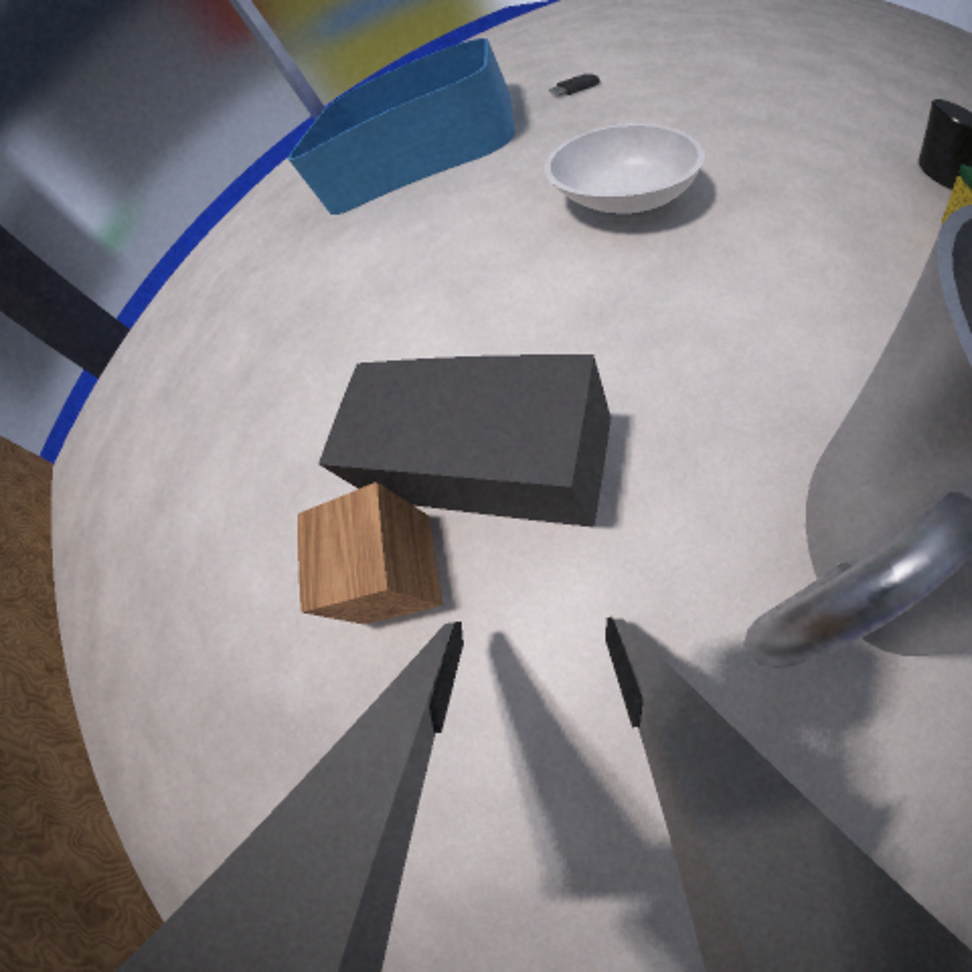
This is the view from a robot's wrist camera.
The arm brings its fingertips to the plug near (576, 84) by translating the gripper 36 millimeters right, 324 millimeters up and 202 millimeters forward.
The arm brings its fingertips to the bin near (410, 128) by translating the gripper 78 millimeters left, 247 millimeters up and 153 millimeters forward.
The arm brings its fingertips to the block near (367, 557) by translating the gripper 47 millimeters left, 19 millimeters up and 6 millimeters forward.
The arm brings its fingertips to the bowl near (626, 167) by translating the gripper 52 millimeters right, 193 millimeters up and 117 millimeters forward.
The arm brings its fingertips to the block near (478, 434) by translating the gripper 15 millimeters left, 52 millimeters up and 13 millimeters forward.
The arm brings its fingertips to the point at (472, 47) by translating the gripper 49 millimeters left, 388 millimeters up and 220 millimeters forward.
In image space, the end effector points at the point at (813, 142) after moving up.
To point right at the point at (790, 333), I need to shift 96 millimeters right and 91 millimeters up.
